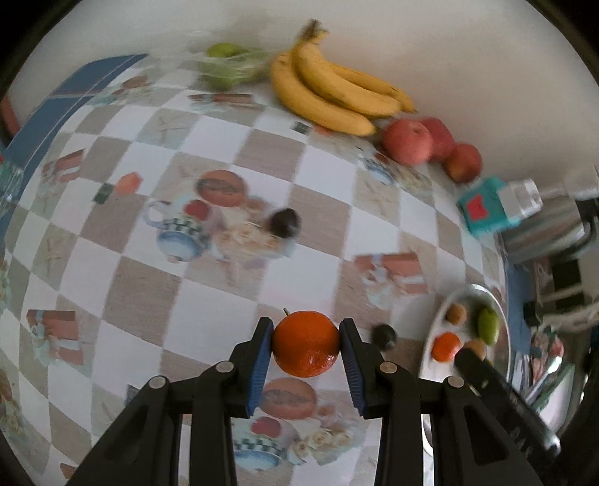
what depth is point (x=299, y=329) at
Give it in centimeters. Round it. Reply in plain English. The z-distance from the camera to point (x=299, y=329) is 11 cm.
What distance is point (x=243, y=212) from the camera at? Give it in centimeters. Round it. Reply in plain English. The camera sees point (x=243, y=212) at a depth of 21 cm.
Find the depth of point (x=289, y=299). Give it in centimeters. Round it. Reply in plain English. Looking through the camera, point (x=289, y=299) is about 20 cm away.
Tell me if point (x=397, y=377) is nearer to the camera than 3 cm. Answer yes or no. no
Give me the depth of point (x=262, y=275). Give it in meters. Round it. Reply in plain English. The depth of point (x=262, y=275) is 0.20 m.
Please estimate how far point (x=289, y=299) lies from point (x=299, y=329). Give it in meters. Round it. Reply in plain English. From point (x=289, y=299) to point (x=299, y=329) it is 0.09 m.
